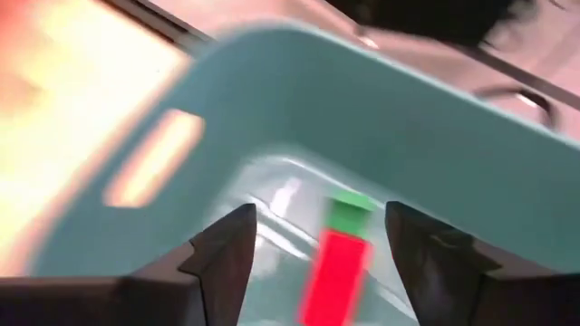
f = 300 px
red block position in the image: (335, 266)
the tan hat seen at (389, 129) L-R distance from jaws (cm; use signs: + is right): Can't see any tan hat.
